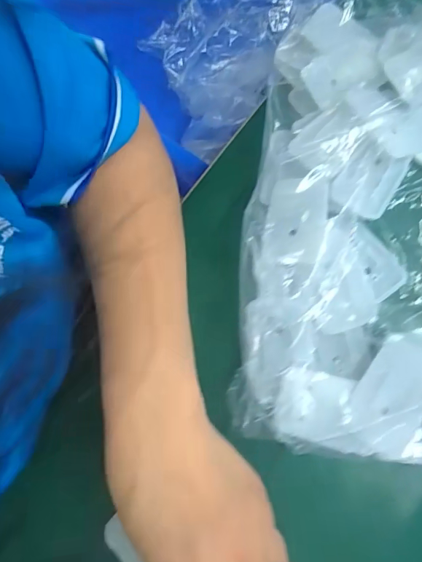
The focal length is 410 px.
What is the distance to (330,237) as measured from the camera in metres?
0.290

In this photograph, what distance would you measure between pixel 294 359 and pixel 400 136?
185 millimetres

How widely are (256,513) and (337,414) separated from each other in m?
0.082

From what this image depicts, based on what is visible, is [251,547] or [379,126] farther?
[379,126]

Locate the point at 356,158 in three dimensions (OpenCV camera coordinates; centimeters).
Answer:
(10.7, -9.0, 29.7)

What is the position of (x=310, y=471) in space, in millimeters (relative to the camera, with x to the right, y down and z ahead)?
(63, 119, 263)

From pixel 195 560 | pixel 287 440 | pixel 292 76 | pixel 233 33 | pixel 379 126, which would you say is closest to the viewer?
pixel 195 560

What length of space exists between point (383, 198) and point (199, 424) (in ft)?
0.685

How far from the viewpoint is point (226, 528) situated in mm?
203

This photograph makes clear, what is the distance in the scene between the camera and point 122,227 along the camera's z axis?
0.819 feet

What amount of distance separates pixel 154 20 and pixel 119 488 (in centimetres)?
72.1

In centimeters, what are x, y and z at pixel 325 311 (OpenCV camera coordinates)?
(7.6, 2.0, 27.3)

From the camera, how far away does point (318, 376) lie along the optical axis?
10.67 inches

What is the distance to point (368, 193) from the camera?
11.79 inches

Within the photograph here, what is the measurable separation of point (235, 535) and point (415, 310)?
0.187 metres

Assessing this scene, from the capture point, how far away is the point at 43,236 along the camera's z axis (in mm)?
221

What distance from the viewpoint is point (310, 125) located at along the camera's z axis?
1.029 feet

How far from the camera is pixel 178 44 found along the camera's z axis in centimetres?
61.3

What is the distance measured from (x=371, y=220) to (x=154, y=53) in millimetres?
519

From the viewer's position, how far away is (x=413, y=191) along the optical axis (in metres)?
0.311

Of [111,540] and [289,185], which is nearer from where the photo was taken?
[111,540]

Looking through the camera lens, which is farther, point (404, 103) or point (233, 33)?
point (233, 33)

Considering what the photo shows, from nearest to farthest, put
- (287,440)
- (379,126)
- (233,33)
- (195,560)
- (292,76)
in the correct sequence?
(195,560) < (287,440) < (379,126) < (292,76) < (233,33)
